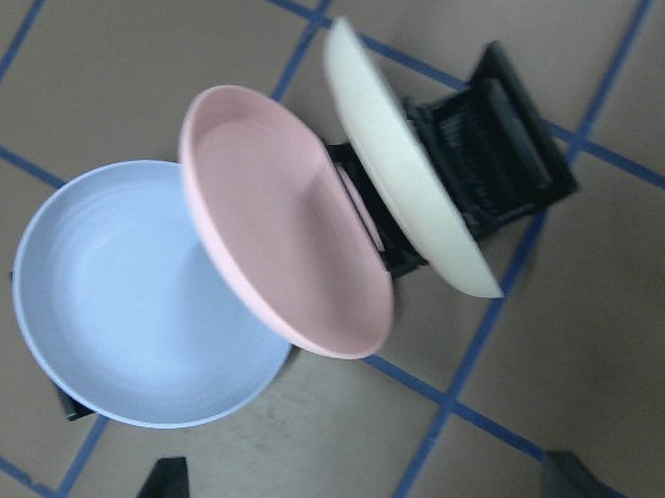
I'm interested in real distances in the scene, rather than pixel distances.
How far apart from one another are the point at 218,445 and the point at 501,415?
23.3 centimetres

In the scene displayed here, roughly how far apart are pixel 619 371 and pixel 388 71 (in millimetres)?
306

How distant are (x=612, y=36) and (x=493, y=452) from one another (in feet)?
1.146

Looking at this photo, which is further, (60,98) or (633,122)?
(60,98)

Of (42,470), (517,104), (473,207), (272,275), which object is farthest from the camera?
(42,470)

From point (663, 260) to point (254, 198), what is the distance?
0.325 metres

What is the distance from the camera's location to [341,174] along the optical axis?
446 mm

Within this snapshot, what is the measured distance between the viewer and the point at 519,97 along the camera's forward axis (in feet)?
1.372

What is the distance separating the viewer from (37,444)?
0.492m

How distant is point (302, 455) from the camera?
1.563 feet

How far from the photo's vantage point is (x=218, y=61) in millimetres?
497

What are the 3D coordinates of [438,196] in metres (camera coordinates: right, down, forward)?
(0.056, -0.028, 0.309)

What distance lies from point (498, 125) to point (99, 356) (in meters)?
0.356

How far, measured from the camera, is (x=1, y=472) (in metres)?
0.492

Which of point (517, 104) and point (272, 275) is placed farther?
point (517, 104)

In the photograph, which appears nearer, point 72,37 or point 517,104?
point 517,104

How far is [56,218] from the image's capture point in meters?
0.438

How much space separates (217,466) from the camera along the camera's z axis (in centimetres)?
48.0

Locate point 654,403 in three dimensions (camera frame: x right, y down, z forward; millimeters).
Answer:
(254, 122, 460)

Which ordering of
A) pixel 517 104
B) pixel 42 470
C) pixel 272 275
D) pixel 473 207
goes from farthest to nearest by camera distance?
pixel 42 470
pixel 473 207
pixel 517 104
pixel 272 275

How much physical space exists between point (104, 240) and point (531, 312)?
34.7 centimetres

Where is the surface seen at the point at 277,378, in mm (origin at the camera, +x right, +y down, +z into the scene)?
(-46, 108, 480)

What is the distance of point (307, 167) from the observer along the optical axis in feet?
1.435
